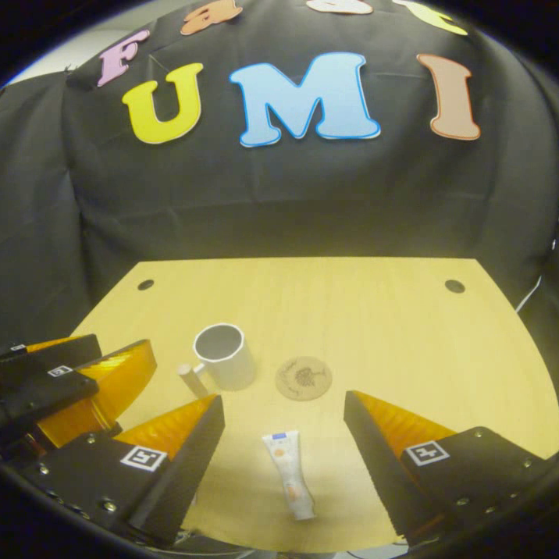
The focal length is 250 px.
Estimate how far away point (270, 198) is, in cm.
62.8
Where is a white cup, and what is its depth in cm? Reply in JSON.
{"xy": [222, 350], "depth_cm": 37.0}
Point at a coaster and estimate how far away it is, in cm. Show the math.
Pixel: (301, 375)
Edge pixels: (275, 379), (331, 379)
Size in pixels = 331 - 275 = 56 px
Physical size ≈ 8.4 cm
Distance = focal length × physical size / size in pixels = 250 × 8.4 / 56 = 37.5 cm
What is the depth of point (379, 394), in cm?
31.4
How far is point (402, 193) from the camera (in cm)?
53.8
